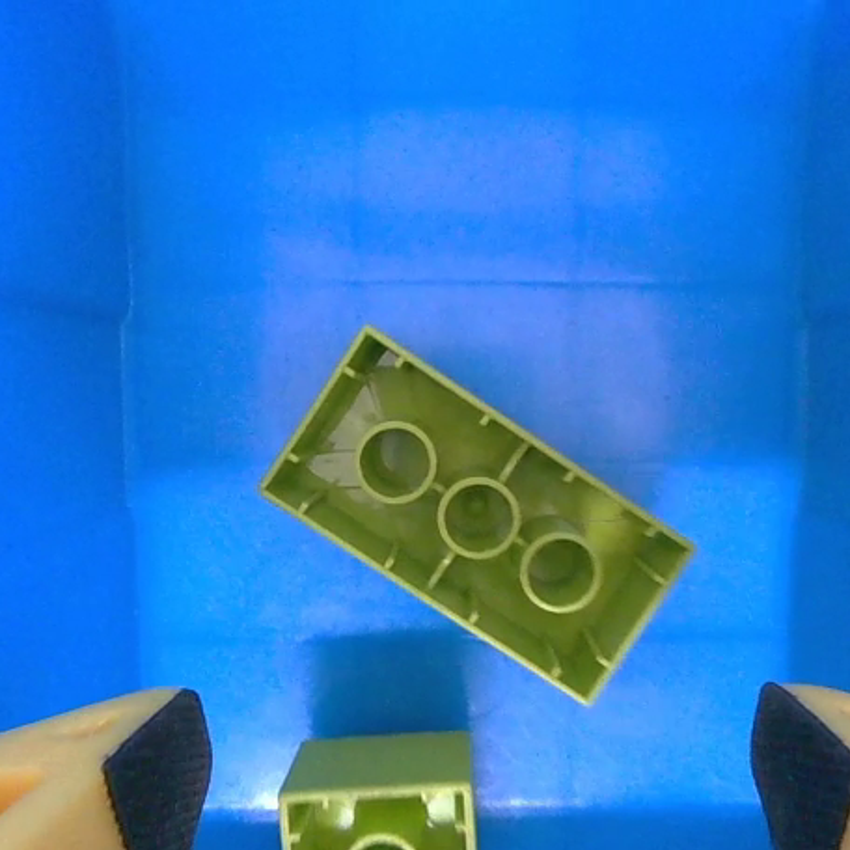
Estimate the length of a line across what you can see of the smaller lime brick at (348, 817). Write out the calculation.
Real size ≈ 3.1 cm
Endpoints: (280, 821), (474, 812)
Apparent size = √((474 - 280)² + (821 - 812)²) = 194 px
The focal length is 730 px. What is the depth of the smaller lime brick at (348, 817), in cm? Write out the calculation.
Distance from the camera = focal length · real size / apparent size = 730 · 3.1 / 194 = 11.7 cm
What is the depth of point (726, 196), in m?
0.133
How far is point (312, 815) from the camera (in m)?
0.121
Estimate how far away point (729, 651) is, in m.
0.140
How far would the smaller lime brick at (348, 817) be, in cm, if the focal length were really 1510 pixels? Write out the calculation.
Distance from the camera = focal length · real size / apparent size = 1510 · 3.1 / 194 = 24.1 cm
